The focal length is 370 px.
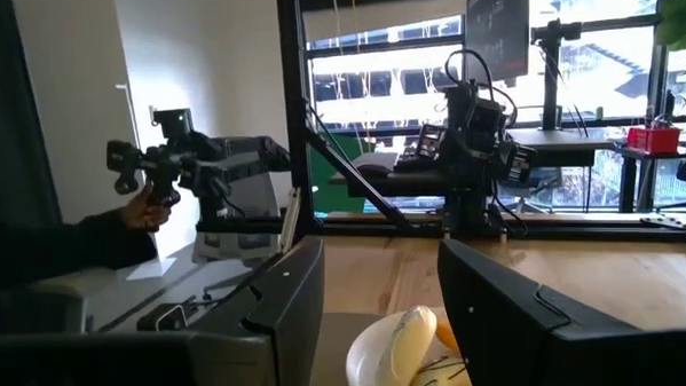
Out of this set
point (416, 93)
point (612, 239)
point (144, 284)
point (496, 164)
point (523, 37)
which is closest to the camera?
point (496, 164)

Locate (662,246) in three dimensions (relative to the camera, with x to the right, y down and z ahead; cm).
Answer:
(56.1, 9.5, 63.0)

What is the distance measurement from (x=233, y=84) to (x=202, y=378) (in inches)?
137.09

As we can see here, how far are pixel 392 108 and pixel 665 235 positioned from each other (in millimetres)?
3051

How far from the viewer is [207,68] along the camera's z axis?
3.154 metres

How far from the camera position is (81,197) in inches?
107.51

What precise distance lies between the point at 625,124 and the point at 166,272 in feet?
12.865

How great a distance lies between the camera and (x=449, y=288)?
9.5 cm

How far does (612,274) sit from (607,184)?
2.681m

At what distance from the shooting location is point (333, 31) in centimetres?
371.2

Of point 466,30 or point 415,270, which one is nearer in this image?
point 415,270

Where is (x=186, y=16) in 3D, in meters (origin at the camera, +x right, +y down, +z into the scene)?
(-1.238, -1.394, 2.930)

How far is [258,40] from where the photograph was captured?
3186 millimetres

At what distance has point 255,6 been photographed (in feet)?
10.282

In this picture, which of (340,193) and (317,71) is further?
(317,71)

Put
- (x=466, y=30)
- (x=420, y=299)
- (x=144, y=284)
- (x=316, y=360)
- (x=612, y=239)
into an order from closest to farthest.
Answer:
(x=316, y=360), (x=420, y=299), (x=612, y=239), (x=466, y=30), (x=144, y=284)

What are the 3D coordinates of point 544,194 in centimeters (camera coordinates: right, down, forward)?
(163.8, 0.9, 295.4)

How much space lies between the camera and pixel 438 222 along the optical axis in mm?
777

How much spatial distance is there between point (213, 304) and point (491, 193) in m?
0.537

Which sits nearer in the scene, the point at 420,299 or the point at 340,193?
the point at 420,299

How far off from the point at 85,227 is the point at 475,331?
903 millimetres

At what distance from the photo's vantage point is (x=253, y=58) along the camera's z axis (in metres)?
3.214

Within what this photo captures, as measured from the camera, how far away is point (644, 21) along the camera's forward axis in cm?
297.4
